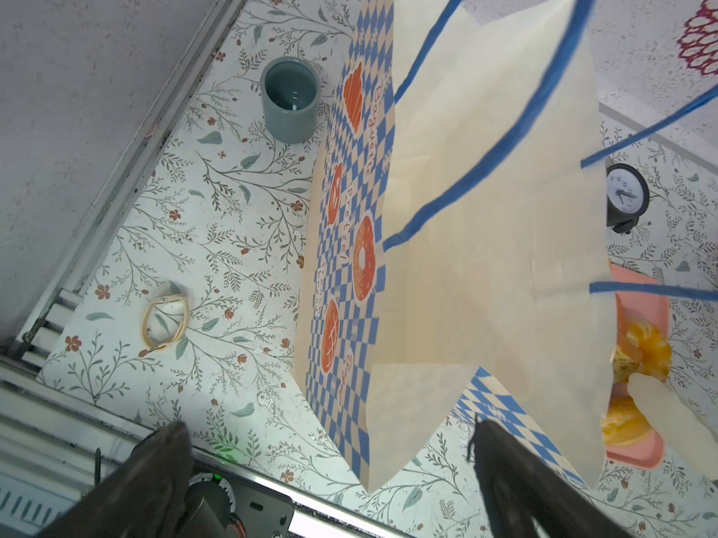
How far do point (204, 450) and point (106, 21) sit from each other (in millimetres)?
490

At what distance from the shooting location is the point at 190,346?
367 millimetres

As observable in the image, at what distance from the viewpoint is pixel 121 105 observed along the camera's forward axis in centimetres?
39.0

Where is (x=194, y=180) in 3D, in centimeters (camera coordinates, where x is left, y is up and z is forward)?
(22.9, 11.5, 39.9)

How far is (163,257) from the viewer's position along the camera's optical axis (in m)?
0.375

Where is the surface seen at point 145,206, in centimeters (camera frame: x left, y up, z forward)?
(28.5, 7.9, 38.0)

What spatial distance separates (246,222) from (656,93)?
0.742 m

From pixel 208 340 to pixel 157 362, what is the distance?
0.064 meters

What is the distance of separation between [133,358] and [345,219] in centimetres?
32.6

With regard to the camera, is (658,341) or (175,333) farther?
(658,341)

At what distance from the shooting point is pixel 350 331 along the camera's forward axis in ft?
0.581

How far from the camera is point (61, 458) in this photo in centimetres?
31.7

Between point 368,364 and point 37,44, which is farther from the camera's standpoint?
point 37,44

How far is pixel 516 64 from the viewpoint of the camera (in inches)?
8.47

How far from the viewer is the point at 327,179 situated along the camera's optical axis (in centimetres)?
31.1

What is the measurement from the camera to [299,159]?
43.8 cm

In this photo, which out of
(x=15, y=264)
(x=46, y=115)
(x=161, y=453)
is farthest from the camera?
(x=15, y=264)

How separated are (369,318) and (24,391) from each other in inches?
17.61

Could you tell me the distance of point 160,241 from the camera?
1.238 feet

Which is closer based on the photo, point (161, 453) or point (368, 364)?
point (161, 453)

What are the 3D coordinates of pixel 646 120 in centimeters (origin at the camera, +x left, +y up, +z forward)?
(-54.0, 26.2, 60.9)

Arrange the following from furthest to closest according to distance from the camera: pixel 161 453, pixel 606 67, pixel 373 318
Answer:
pixel 606 67, pixel 373 318, pixel 161 453

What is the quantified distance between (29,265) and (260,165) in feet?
1.026
